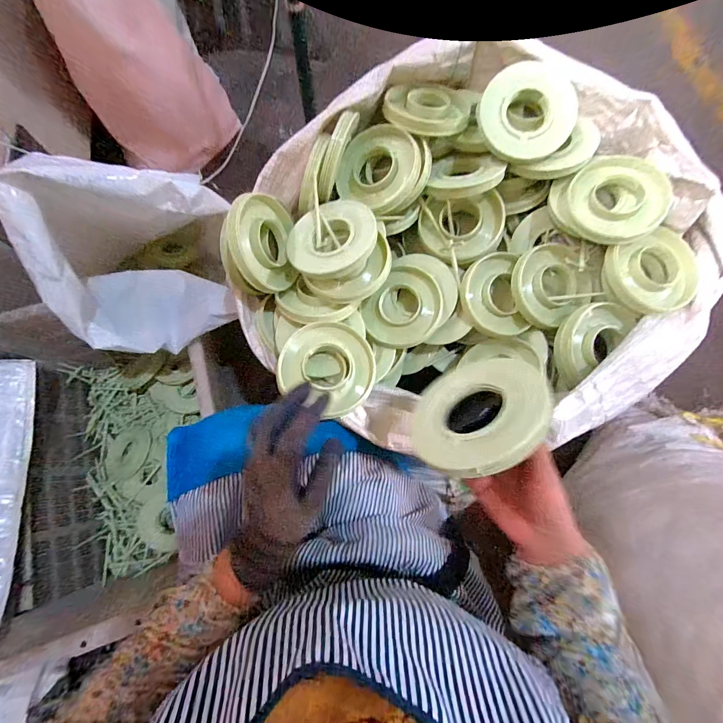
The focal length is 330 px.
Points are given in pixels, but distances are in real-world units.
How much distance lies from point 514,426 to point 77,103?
1.414m

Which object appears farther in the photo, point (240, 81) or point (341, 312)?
point (240, 81)

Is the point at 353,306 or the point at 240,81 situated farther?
the point at 240,81

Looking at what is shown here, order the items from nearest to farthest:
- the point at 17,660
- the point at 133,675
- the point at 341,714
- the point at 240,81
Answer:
1. the point at 341,714
2. the point at 133,675
3. the point at 17,660
4. the point at 240,81

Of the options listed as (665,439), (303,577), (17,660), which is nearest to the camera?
(303,577)

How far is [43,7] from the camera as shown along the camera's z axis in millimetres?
723

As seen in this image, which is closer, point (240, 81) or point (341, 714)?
point (341, 714)

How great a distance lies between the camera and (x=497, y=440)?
0.879ft

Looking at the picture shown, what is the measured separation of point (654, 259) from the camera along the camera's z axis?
51.2cm

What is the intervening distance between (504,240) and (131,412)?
965 mm

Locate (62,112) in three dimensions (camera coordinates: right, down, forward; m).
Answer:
(-0.850, -0.707, 0.951)

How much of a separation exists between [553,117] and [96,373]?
43.66 inches

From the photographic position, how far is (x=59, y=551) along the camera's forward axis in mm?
677

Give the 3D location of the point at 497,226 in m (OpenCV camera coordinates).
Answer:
(0.213, -0.212, 0.524)

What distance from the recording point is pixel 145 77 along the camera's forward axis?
89.2cm

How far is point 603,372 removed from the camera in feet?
1.460

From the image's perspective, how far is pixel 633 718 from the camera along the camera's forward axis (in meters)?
0.265

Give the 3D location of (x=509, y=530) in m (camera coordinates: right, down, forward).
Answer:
(0.142, 0.162, 0.322)

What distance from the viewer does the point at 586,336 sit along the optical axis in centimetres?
48.7

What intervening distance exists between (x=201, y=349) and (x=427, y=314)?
1.461 ft

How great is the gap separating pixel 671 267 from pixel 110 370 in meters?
1.204

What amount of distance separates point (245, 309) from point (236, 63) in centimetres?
150.1

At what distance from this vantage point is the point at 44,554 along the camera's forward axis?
647mm
